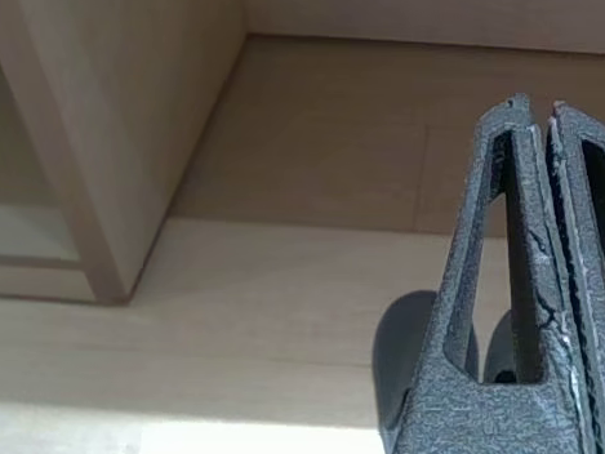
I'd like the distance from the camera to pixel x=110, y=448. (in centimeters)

88.2 cm

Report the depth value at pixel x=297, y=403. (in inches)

34.8 in

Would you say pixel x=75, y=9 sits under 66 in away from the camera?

yes

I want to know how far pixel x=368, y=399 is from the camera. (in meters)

0.876 m

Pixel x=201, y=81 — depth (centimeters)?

114.5 cm

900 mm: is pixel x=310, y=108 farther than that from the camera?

yes

